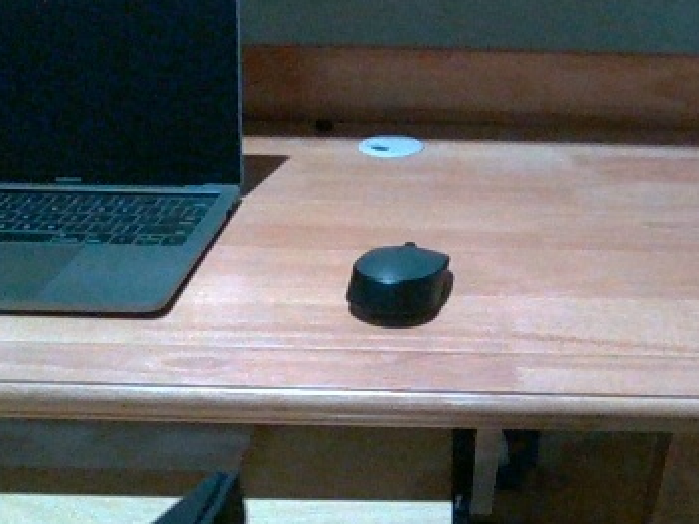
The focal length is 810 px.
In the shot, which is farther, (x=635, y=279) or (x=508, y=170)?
(x=508, y=170)

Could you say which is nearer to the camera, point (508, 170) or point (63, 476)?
point (63, 476)

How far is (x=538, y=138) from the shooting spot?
81.5 cm

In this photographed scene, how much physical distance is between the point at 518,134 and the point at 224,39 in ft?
1.05

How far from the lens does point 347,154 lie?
78.6 centimetres

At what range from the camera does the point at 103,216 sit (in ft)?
2.12

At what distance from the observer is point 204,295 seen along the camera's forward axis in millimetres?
540

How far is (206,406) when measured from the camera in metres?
0.44

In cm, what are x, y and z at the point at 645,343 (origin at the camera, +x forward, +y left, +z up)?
(45.9, -17.6, -4.8)

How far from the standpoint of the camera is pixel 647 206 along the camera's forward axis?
0.65 m

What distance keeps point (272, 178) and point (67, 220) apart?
178mm

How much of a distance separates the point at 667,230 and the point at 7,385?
0.47 m

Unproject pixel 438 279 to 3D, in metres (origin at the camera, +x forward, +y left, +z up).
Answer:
(0.499, -0.056, -0.011)

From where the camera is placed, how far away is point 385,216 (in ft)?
2.13

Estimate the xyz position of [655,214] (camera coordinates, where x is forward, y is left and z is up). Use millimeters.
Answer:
(633, -249, 39)

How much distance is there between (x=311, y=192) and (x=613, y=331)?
1.035 ft

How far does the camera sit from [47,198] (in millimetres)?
685

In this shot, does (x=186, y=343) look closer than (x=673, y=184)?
Yes

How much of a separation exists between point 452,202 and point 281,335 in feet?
0.79

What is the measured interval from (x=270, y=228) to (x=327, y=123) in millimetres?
269

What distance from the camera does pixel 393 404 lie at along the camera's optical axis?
427 millimetres
